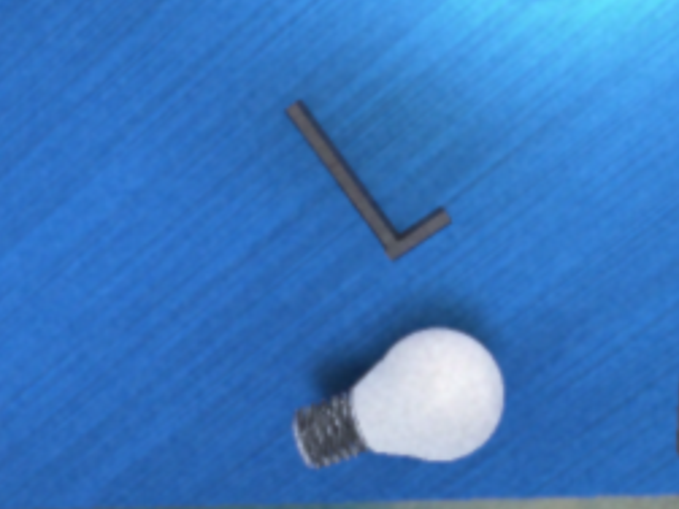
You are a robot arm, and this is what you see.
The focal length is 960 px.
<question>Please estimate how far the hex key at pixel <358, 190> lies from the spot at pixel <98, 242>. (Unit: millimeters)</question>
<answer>~72 millimeters</answer>
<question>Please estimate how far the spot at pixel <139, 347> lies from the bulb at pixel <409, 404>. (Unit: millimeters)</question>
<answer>~81 millimeters</answer>
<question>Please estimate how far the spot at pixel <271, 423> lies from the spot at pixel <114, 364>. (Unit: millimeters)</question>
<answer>~46 millimeters</answer>
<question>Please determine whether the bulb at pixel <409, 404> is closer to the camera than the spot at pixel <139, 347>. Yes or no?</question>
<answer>yes</answer>
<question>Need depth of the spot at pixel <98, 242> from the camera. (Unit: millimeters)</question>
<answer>~258 millimeters</answer>
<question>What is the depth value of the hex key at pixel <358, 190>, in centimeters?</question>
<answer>~24.2 centimeters</answer>
